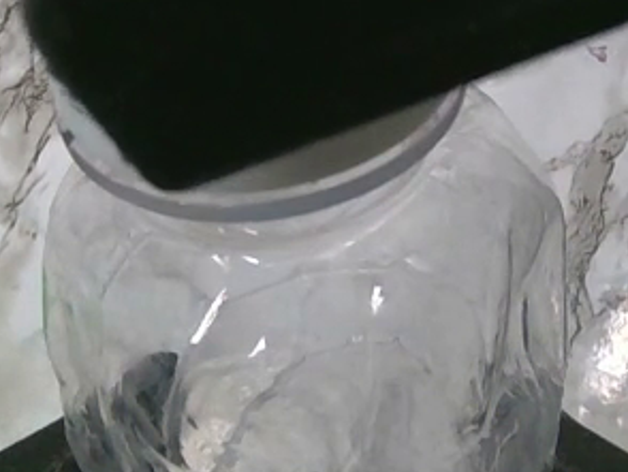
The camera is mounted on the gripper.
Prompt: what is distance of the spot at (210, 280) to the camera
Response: around 74 mm

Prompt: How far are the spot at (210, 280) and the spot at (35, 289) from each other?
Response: around 266 mm

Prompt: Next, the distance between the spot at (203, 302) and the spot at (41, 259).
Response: around 267 mm

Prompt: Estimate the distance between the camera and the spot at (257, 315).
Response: around 72 mm

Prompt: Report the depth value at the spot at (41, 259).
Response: around 324 mm

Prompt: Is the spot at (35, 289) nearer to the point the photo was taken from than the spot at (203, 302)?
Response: no

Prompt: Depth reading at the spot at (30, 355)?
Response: around 316 mm

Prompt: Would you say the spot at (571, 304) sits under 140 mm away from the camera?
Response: no

